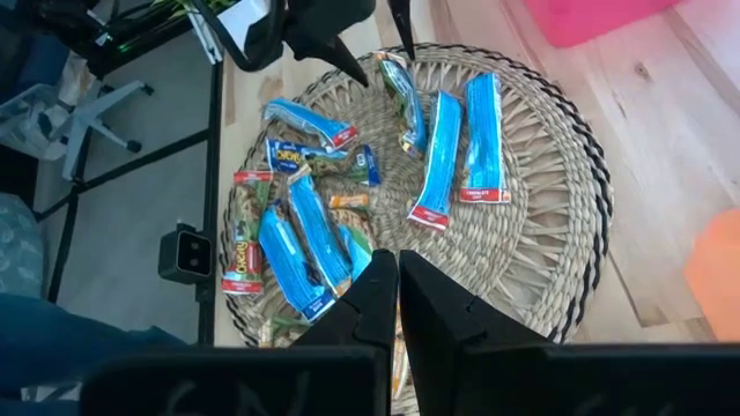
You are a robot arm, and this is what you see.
The z-distance from the camera to the spot at pixel (433,117) is 34.3 cm.
Between the spot at pixel (458,81) and the spot at pixel (112,151), the one that lies farther from the camera is the spot at pixel (112,151).
Seen from the camera, of the spot at pixel (644,157) and the spot at pixel (86,170) the further one is the spot at pixel (86,170).
